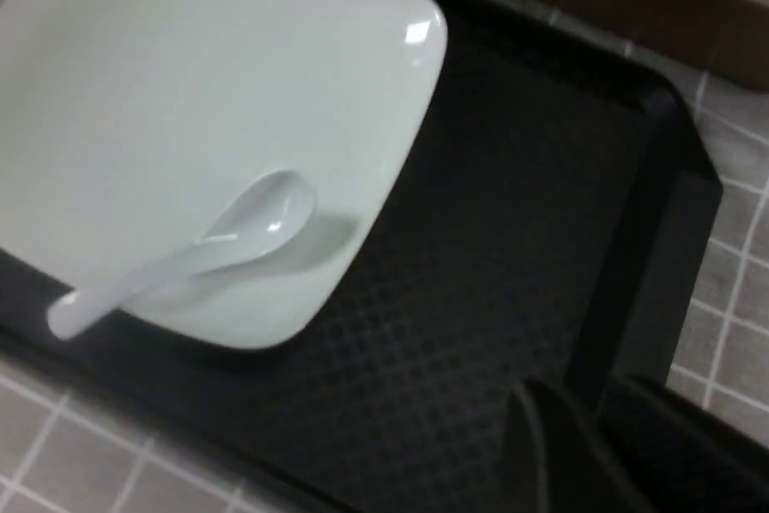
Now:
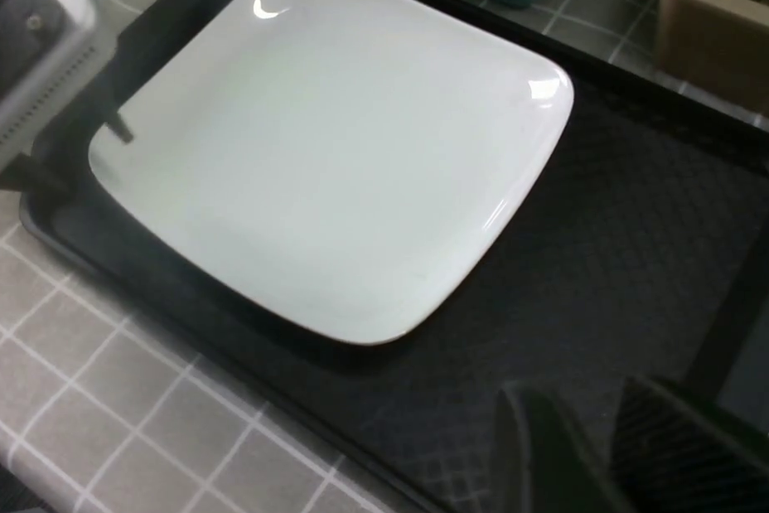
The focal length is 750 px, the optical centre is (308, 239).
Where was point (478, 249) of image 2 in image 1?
[364, 227]
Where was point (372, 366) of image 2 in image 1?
[265, 369]
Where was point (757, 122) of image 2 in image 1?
[628, 51]
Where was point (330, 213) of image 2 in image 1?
[199, 200]
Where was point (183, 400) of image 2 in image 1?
[62, 441]
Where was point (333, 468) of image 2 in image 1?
[238, 489]
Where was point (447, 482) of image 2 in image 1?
[357, 486]
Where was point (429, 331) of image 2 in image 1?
[321, 322]
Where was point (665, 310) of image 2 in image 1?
[553, 267]
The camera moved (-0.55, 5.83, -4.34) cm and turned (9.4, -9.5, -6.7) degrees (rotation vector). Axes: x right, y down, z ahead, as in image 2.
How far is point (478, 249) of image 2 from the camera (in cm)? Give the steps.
Match in image 1: (364, 227)
Lens distortion: small
Corrected for the turn = (364, 227) rotated by (-9.4, 9.5, 6.7) degrees = (487, 367)
Parallax in y = 367 - 249 = 118 px
Pixels from centre = 367 - 239 = 128 px
Depth = (focal length · move down - pixels from centre · move ahead) / parallax = (750 · 5.83 - 128 · (-4.34)) / 118 = (4372.5 - (-555.52)) / 118 = 4928.02 / 118 = 41.8 cm
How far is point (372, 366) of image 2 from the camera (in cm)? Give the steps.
Match in image 1: (265, 369)
Lens distortion: small
Corrected for the turn = (265, 369) rotated by (-9.4, 9.5, 6.7) degrees = (367, 502)
Parallax in y = 502 - 366 = 136 px
Pixels from centre = 502 - 239 = 263 px
Depth = (focal length · move down - pixels from centre · move ahead) / parallax = (750 · 5.83 - 263 · (-4.34)) / 136 = (4372.5 - (-1141.42)) / 136 = 5513.92 / 136 = 40.5 cm
